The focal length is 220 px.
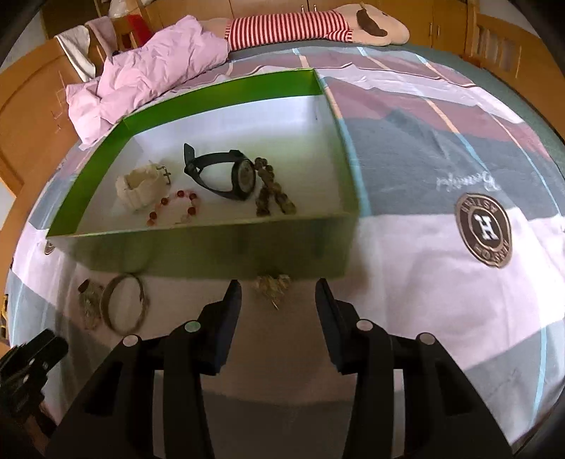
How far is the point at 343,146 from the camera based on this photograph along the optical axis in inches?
4.14

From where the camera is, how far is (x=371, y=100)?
0.809ft

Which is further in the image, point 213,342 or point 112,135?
point 112,135

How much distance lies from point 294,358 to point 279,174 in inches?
6.17

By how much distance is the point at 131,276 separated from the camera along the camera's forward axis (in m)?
0.165

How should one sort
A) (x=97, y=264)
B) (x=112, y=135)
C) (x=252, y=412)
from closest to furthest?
(x=252, y=412), (x=97, y=264), (x=112, y=135)

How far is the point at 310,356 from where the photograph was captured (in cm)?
11.8

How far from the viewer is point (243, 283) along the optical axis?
15.1 cm

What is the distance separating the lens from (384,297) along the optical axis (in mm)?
130

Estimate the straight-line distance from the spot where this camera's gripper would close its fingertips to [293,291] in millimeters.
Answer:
17

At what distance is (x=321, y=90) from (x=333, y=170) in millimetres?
76

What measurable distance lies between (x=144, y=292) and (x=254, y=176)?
0.143 metres

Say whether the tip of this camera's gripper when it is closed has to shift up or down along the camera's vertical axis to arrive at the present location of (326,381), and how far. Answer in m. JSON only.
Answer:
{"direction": "down", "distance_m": 0.056}

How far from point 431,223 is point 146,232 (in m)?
0.205

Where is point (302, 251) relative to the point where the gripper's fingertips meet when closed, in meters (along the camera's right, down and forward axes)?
(0.011, -0.025, -0.019)

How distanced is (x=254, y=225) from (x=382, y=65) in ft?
1.887

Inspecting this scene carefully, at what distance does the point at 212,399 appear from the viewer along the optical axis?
10.7 centimetres

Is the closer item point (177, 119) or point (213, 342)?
point (213, 342)

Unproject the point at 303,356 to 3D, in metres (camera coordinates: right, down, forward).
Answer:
(0.015, 0.078, 0.119)

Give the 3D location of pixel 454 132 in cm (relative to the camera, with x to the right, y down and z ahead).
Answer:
(25.3, -14.0, 21.2)

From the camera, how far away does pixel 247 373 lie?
4.58 inches

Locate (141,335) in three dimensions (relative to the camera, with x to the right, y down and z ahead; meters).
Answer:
(-0.112, 0.086, 0.136)

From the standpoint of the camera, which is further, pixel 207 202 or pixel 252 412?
pixel 207 202

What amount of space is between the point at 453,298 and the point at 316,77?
235 mm

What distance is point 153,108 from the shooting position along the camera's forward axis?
0.220m

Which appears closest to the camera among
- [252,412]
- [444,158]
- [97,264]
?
[252,412]

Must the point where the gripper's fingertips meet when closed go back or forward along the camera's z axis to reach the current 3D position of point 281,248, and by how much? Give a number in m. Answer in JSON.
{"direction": "back", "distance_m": 0.021}
